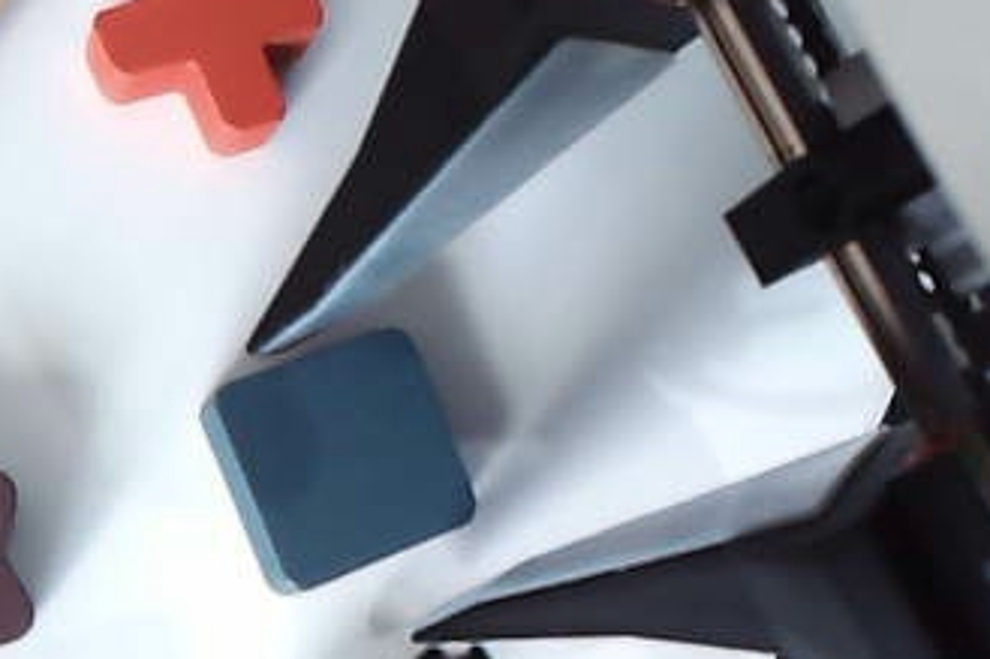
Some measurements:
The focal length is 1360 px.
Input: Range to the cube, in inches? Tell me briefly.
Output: The z-distance from the camera to the cube is 8.7 in.
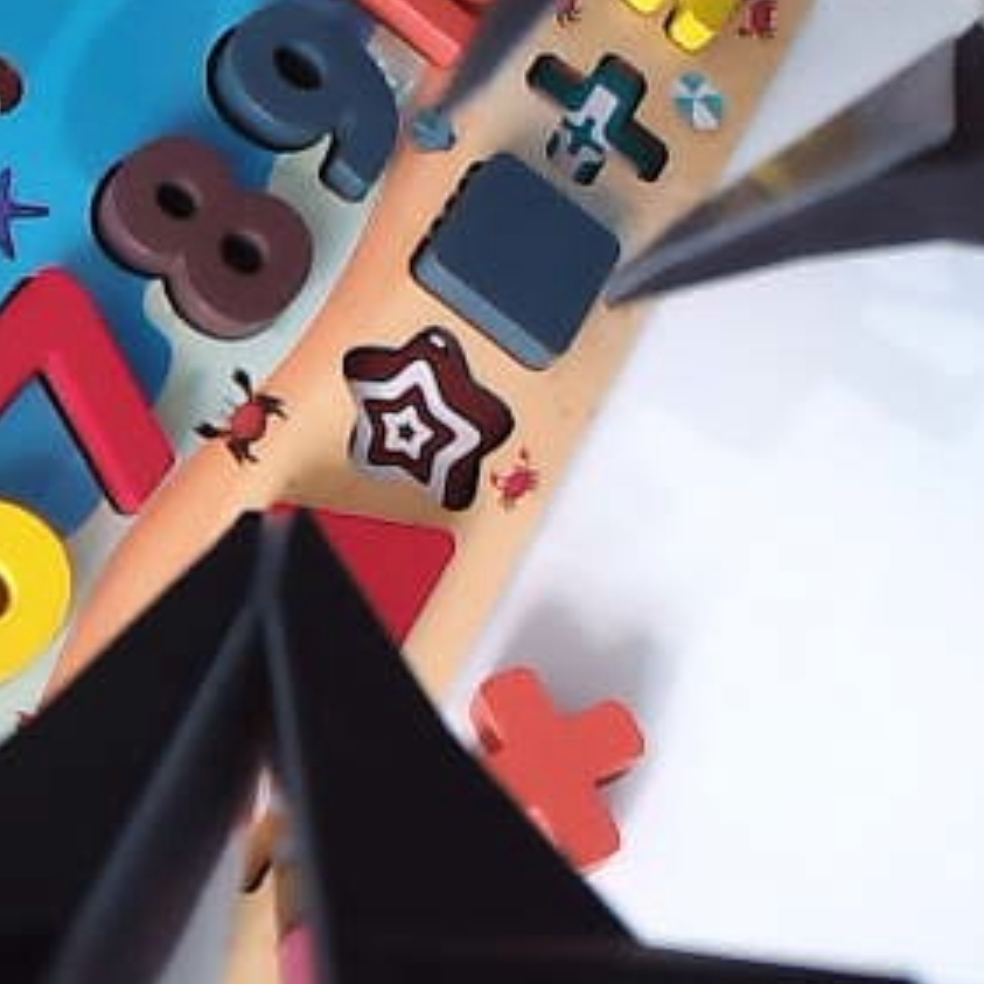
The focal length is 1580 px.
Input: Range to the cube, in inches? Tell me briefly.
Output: The z-distance from the camera to the cube is 12.9 in.
